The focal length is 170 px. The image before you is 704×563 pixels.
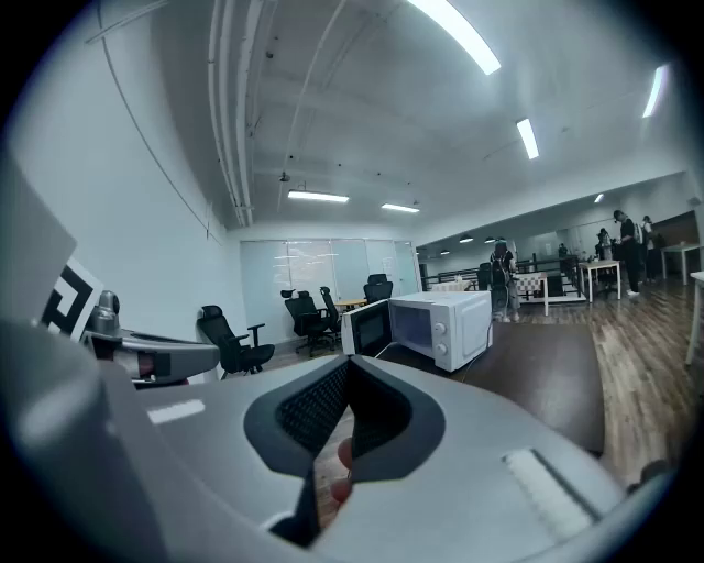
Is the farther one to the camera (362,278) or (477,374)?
(362,278)

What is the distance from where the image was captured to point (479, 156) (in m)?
2.84

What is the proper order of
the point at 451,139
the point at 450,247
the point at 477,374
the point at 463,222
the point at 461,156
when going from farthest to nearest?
the point at 450,247
the point at 463,222
the point at 461,156
the point at 451,139
the point at 477,374

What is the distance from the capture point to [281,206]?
146.21 inches

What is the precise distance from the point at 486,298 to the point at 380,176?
4.16m

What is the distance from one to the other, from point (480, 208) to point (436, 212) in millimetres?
1389

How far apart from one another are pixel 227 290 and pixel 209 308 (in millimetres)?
1383

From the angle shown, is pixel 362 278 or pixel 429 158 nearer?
pixel 429 158

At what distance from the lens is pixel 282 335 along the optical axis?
11.292ft

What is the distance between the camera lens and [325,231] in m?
4.26

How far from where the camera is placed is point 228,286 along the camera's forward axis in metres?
2.91

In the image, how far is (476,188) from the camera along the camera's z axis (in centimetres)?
361.5

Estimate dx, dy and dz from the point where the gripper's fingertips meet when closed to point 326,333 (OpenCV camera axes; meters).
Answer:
(-0.557, 1.189, 3.326)

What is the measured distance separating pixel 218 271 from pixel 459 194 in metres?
6.09

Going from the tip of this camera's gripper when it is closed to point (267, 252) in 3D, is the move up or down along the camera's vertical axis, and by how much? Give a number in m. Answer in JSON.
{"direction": "up", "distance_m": 0.591}

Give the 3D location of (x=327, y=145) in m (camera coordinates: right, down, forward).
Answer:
(-0.473, -2.440, 2.639)

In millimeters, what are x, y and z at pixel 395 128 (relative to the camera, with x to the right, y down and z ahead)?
(761, -2620, 2328)

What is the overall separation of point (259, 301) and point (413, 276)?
4.63 meters

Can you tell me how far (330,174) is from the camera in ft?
11.03

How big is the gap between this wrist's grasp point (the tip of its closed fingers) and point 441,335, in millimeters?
551

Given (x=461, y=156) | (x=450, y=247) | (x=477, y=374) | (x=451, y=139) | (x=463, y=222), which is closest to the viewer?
(x=477, y=374)

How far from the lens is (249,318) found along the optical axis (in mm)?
3162

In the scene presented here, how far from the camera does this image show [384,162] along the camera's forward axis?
129.35 inches

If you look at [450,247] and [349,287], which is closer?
[349,287]

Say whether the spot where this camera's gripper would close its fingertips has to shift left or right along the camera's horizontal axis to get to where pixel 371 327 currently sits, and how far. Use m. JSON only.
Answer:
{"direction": "right", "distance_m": 0.093}

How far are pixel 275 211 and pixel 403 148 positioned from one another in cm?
319.2

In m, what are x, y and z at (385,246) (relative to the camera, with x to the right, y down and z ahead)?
(1.028, -0.903, 5.082)
